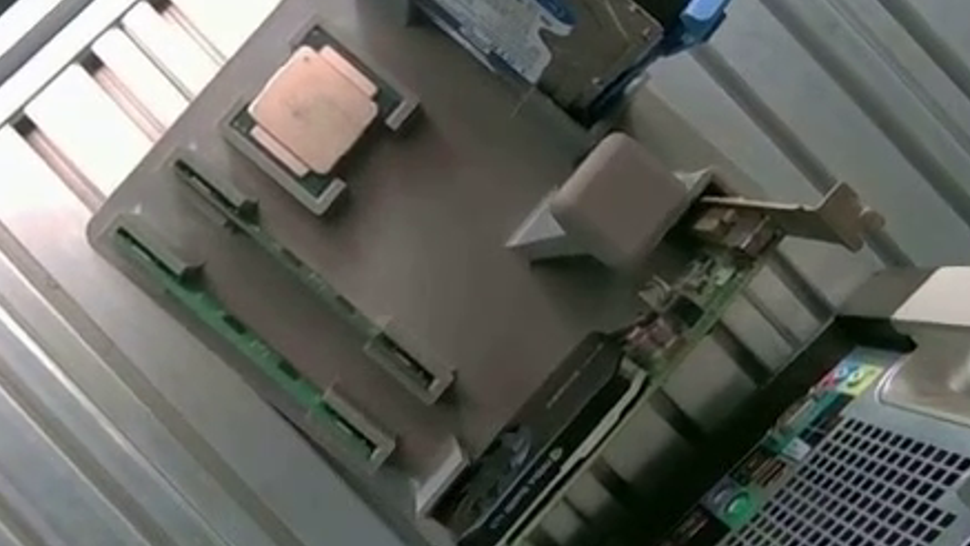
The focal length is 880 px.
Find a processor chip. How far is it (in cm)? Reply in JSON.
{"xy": [314, 109], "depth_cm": 35.9}
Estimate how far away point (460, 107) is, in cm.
37.5
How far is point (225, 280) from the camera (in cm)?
37.0
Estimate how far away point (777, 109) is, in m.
0.390
